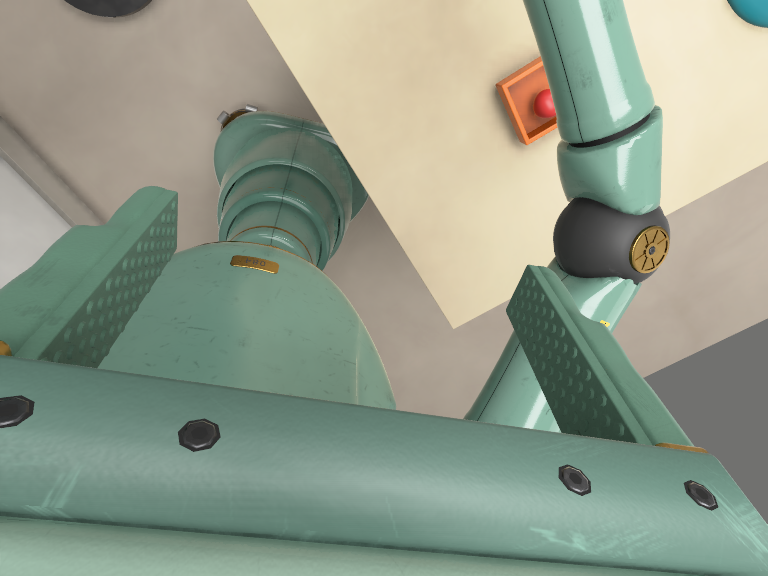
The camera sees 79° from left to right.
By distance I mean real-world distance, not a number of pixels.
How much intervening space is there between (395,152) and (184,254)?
0.380 meters

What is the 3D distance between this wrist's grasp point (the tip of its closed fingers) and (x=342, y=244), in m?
1.632

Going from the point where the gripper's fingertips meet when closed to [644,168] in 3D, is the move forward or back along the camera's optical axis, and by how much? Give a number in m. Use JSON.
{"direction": "forward", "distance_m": 0.203}

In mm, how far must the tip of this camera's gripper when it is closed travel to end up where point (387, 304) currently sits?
1758

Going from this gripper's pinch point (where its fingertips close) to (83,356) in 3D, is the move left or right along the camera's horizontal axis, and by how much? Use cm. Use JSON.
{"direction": "left", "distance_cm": 5.1}

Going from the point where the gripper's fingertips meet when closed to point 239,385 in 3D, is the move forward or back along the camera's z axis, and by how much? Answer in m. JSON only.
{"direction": "forward", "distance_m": 0.291}

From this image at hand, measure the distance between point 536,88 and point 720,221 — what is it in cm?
156.0

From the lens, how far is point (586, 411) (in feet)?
0.371

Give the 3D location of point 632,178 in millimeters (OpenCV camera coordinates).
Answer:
(188, -83, 356)

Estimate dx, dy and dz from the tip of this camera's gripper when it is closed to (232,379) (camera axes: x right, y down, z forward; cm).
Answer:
(-13.5, 9.7, 29.4)

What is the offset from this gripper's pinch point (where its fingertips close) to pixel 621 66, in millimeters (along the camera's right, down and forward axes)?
(175, -145, 178)

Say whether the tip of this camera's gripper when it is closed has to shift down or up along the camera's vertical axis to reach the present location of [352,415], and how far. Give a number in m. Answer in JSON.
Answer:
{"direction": "down", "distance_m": 0.028}

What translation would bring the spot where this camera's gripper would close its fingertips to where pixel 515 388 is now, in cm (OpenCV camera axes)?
(12.3, 9.8, 25.8)

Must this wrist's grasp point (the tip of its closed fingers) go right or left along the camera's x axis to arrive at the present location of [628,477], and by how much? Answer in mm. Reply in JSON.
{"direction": "right", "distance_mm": 44}

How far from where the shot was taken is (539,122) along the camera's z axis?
784 millimetres

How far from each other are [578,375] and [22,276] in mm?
124

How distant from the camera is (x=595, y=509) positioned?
0.062 meters

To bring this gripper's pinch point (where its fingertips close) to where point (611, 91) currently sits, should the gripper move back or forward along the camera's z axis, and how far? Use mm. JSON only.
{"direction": "forward", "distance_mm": 184}

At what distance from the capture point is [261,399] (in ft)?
0.208

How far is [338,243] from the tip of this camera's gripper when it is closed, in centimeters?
105.6
